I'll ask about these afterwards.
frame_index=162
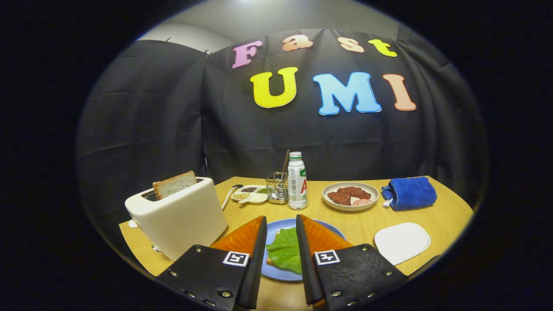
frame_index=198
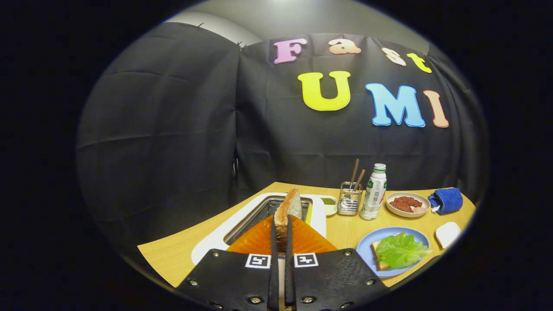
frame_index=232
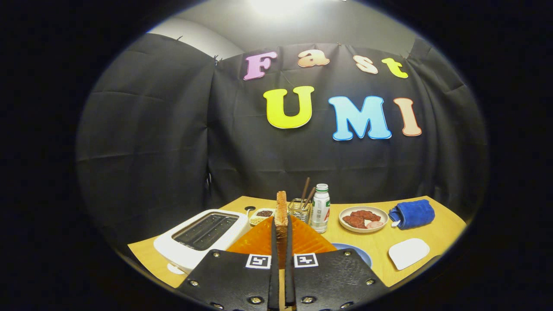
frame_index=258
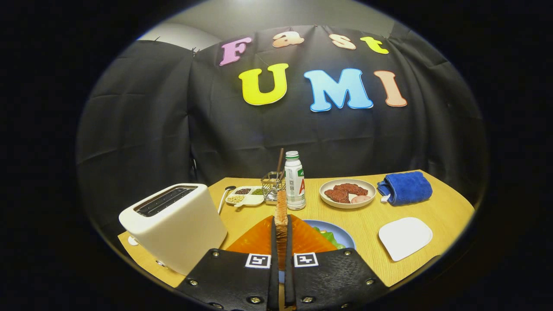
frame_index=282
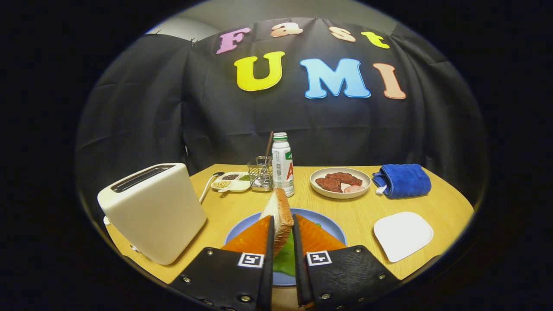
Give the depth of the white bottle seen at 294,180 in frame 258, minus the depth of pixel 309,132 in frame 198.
-34.0cm
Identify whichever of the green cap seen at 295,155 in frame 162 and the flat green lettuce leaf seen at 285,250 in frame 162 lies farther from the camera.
the green cap
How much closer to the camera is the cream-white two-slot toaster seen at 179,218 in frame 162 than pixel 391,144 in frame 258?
42.5cm
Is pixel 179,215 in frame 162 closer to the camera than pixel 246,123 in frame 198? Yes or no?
yes
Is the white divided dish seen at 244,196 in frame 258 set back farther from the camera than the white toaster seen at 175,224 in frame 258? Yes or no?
yes
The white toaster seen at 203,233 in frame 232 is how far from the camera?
approx. 19.2cm
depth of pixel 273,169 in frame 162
approx. 82.6cm
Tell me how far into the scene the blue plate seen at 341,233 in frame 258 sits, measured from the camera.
approx. 23.9cm
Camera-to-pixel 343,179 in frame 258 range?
approx. 52.8cm
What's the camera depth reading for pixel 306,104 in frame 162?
approx. 71.4cm
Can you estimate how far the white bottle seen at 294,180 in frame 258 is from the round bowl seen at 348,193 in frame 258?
approx. 21.6cm
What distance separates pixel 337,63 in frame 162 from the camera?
approx. 59.0cm
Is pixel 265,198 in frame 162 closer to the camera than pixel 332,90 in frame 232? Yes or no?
yes
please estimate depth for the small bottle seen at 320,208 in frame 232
approx. 39.2cm
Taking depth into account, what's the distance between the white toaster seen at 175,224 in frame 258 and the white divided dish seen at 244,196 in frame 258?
approx. 36.1cm
